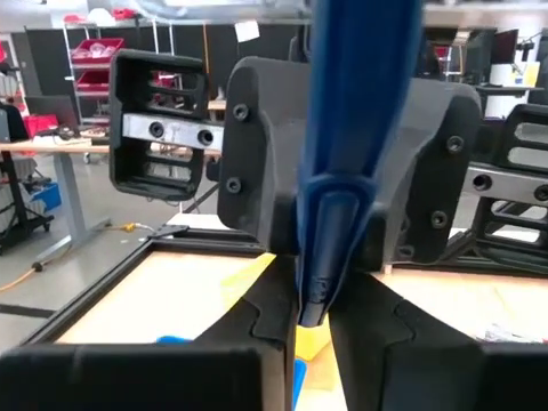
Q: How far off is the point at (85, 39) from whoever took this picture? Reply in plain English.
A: The depth of the point at (85, 39) is 4.6m.
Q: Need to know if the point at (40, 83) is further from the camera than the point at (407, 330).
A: Yep.
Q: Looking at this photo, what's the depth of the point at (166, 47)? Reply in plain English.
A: The camera is separated from the point at (166, 47) by 4.6m.
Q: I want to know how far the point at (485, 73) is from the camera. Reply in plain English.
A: From where the picture was taken, the point at (485, 73) is about 3.4m away.
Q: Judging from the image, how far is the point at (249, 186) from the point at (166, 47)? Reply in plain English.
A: Measured in 3D, the distance from the point at (249, 186) to the point at (166, 47) is 5.1m.
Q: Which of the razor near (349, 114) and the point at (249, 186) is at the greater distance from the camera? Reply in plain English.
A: Of the razor near (349, 114) and the point at (249, 186), the one sitting further away is the point at (249, 186).
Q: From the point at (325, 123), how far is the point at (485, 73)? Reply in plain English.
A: As the crow flies, the point at (325, 123) to the point at (485, 73) is 4.1m.
